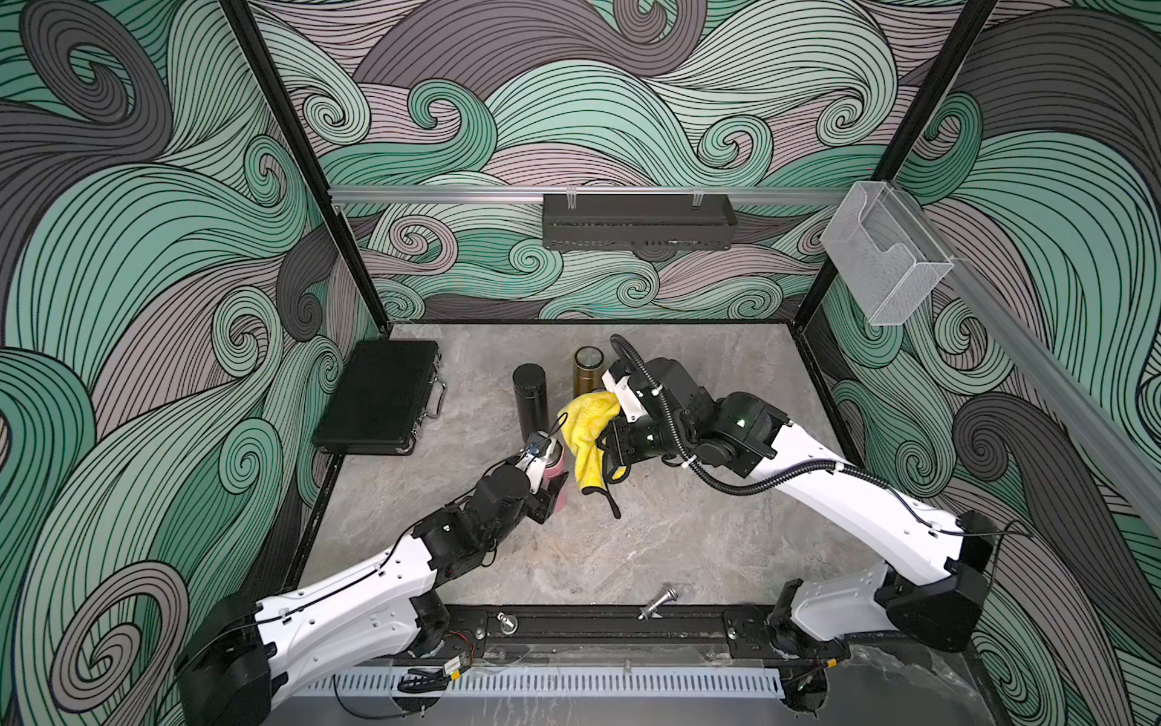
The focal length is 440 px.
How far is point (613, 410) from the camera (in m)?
0.651
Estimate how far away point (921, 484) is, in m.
0.855
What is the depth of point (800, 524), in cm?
88.1
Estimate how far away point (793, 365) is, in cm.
114.4
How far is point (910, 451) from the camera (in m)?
0.886
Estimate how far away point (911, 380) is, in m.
0.882
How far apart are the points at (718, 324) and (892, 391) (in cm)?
44.4
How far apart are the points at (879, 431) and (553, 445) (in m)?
0.760
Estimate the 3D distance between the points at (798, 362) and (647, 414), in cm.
80.0
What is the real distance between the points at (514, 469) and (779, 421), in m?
0.351
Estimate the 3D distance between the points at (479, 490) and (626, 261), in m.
0.755
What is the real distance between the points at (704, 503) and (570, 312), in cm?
62.5
